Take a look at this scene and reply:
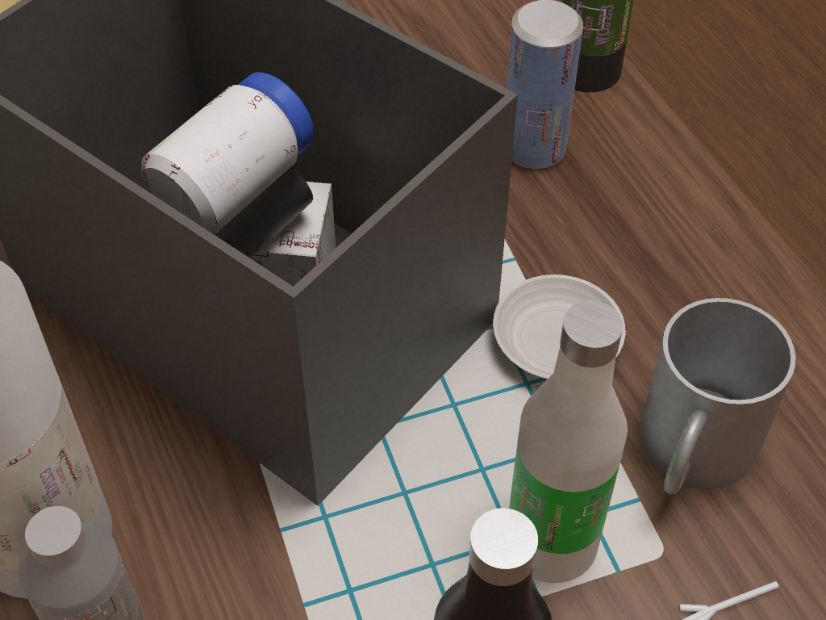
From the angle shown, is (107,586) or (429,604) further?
(429,604)

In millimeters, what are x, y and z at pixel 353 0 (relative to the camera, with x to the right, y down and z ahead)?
(-54, -284, 1152)

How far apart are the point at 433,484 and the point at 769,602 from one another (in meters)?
0.23

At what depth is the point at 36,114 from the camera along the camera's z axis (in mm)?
860

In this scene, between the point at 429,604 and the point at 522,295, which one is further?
the point at 522,295

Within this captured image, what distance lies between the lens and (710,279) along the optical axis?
949 millimetres

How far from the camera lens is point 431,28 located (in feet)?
3.70

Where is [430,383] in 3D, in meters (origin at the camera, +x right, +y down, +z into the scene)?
(0.012, 0.051, 0.880)

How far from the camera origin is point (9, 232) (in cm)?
87.9

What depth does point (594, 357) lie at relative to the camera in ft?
2.06

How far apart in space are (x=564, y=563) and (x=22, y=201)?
0.42m

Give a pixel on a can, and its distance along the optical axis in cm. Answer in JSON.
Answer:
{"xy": [543, 80], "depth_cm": 94.0}

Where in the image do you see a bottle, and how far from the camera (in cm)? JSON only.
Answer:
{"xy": [572, 445], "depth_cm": 67.7}

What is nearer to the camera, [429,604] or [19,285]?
[19,285]

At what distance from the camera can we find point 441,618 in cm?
62.1

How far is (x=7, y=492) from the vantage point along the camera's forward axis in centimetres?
68.9

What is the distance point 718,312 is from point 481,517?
0.32 metres

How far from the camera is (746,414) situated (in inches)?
30.20

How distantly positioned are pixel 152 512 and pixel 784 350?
1.381 ft
